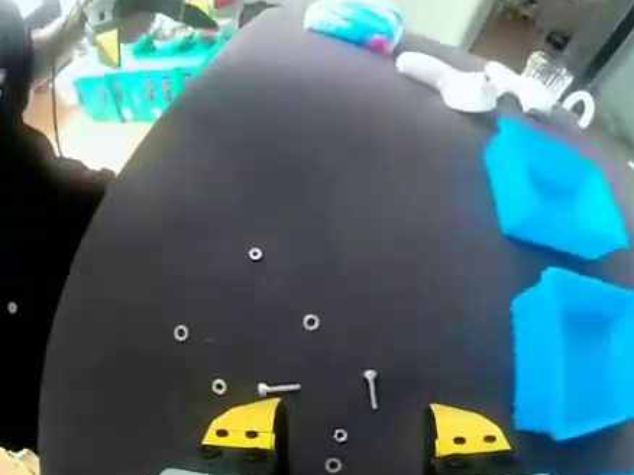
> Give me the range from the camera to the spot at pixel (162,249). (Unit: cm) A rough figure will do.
roughly 20 cm
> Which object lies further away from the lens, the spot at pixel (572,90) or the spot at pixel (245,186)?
the spot at pixel (572,90)
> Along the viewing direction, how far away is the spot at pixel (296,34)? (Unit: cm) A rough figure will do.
roughly 38 cm
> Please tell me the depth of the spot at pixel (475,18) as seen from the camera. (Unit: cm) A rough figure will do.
roughly 106 cm
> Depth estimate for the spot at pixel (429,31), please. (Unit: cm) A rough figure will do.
roughly 123 cm
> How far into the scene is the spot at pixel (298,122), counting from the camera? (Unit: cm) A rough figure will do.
roughly 28 cm
